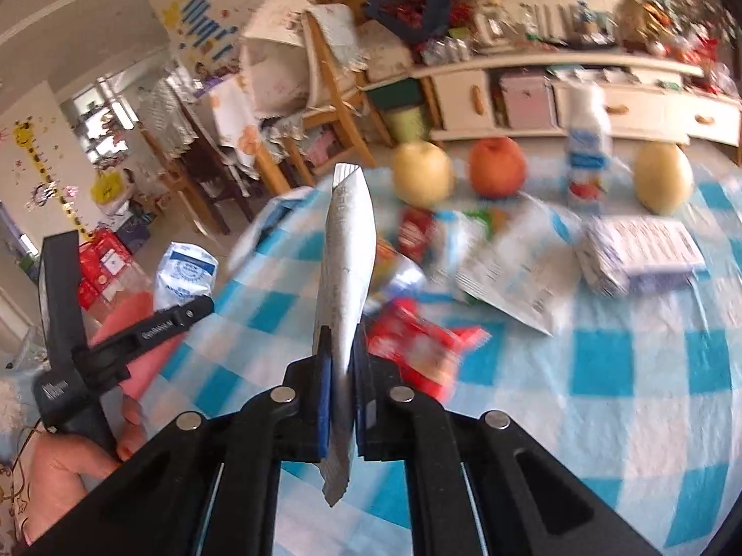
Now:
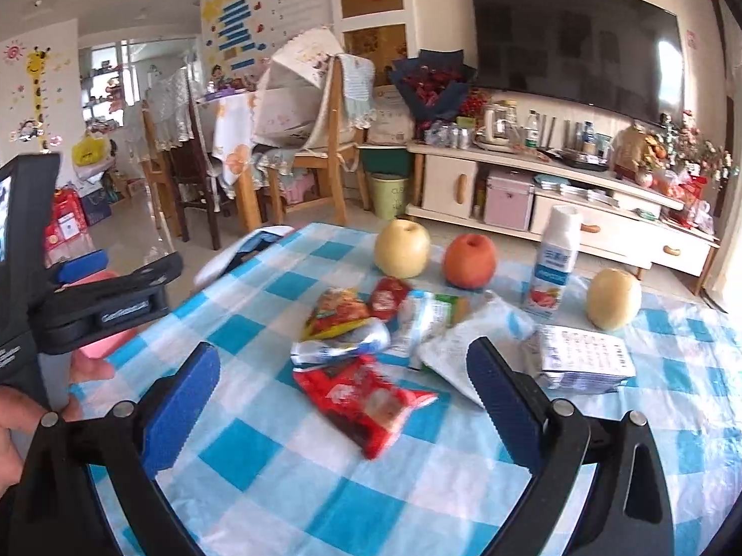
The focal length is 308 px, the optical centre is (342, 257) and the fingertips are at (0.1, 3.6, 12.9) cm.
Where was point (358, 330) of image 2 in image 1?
[388, 275]
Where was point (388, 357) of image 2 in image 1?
[429, 295]
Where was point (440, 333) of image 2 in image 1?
[478, 254]
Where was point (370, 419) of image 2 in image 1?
[416, 372]
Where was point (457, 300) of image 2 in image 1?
[490, 213]
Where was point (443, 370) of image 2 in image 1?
[490, 297]
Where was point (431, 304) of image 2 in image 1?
[462, 224]
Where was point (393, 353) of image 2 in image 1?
[433, 289]
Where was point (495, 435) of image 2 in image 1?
[563, 364]
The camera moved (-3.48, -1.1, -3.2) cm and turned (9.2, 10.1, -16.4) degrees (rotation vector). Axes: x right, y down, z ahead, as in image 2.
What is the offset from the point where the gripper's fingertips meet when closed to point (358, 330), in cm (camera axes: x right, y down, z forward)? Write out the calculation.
Match in image 1: (388, 275)
Lens distortion: small
With the camera's turn undone = (388, 275) rotated by (-9.2, -10.1, 16.4) degrees = (320, 329)
Shift in x = 320 − 358 = -38 px
Pixels from centre = 320 − 342 = -22 px
Depth = (focal length × move right − pixels from centre × move ahead) / shift = (308 × (-3.48) − (-22) × (-3.2)) / (-38) = (-1071.84 − 70.4) / (-38) = -1142.24 / (-38) = 30.1 cm
Right of the camera ≈ 1.6 cm
Down from the camera ≈ 7.3 cm
From the fingertips = (right, down, depth) − fingertips = (1.6, 7.3, 30.1) − (0.1, 3.6, 12.9) = (1.5, 3.7, 17.2) cm
Between the fingers? no
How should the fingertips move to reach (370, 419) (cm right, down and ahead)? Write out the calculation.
Match in image 1: (416, 372)
Lens distortion: noticeable, but triangulation still works here
With the camera's turn undone = (416, 372) rotated by (-9.2, -10.1, 16.4) degrees = (320, 439)
Shift in x = 320 − 370 = -50 px
Pixels from centre = 320 − 342 = -22 px
Depth = (focal length × move right − pixels from centre × move ahead) / shift = (308 × (-3.48) − (-22) × (-3.2)) / (-50) = (-1071.84 − 70.4) / (-50) = -1142.24 / (-50) = 22.8 cm
Right of the camera ≈ 2.3 cm
Down from the camera ≈ 13.5 cm
From the fingertips = (right, down, depth) − fingertips = (2.3, 13.5, 22.8) − (0.1, 3.6, 12.9) = (2.2, 9.9, 9.9) cm
Between the fingers? no
